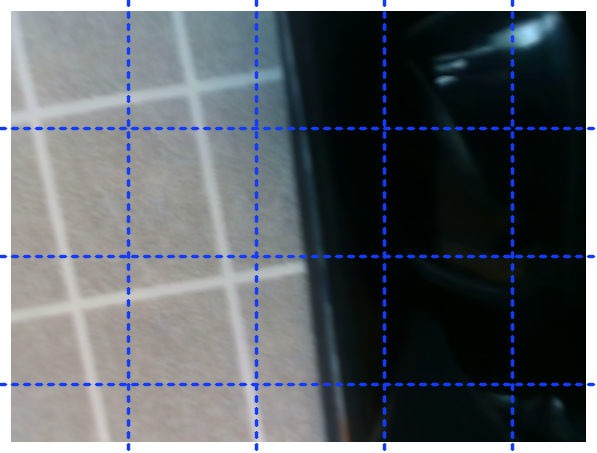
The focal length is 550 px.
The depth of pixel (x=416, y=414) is 2.6 inches.
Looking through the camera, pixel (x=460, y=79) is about 5.0 inches away.
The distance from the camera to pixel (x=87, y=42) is 5.4 inches.
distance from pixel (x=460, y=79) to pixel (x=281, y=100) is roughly 1.7 inches
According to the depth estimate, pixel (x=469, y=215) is 5.1 inches from the camera.
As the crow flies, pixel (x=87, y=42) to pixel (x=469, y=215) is 3.9 inches.
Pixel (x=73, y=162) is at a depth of 5.5 inches.
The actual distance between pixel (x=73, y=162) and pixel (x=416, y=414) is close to 4.3 inches.
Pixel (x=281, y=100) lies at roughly 5.4 inches from the camera.
